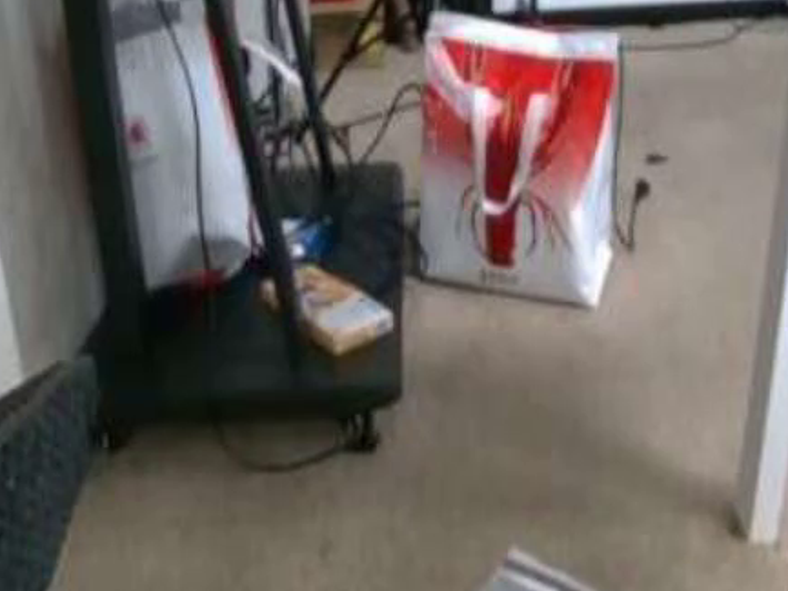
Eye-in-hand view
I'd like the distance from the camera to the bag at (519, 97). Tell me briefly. Close to 1.26 meters.
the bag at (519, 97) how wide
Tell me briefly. Probably around 0.28 meters.
